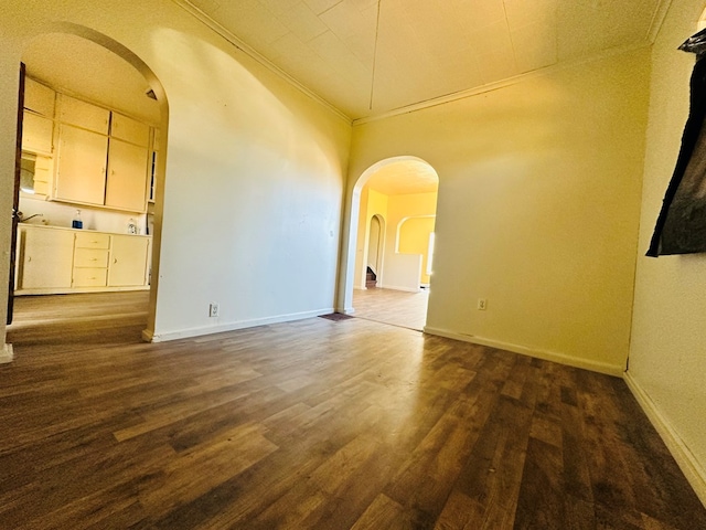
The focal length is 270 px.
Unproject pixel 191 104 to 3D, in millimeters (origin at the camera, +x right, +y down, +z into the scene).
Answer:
(-1349, -1339, 2273)

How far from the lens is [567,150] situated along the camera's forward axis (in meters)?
2.46

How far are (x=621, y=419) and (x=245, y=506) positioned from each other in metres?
2.00

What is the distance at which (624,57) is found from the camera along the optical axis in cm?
227

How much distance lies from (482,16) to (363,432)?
2.90 m

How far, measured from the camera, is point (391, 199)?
27.4ft

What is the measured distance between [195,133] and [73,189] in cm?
322

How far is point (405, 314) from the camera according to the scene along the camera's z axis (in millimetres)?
4293

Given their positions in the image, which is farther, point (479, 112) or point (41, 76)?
point (41, 76)

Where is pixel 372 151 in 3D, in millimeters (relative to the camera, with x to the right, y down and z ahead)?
(263, -1541, 3713)

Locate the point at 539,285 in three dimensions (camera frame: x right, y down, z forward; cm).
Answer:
(176, 19, 257)

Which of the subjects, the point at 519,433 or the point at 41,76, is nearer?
the point at 519,433

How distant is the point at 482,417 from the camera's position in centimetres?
146

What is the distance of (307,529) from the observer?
780mm

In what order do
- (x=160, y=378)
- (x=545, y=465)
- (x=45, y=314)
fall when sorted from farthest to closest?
(x=45, y=314) > (x=160, y=378) > (x=545, y=465)

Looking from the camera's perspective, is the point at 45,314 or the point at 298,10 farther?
the point at 45,314

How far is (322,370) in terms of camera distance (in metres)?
1.94

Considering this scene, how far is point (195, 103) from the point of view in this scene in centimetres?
230

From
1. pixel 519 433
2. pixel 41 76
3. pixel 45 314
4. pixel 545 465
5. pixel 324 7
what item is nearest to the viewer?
pixel 545 465

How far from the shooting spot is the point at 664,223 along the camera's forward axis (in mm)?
1456

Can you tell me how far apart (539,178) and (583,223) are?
0.55 m

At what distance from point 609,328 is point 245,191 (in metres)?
3.47

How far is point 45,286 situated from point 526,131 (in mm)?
6051
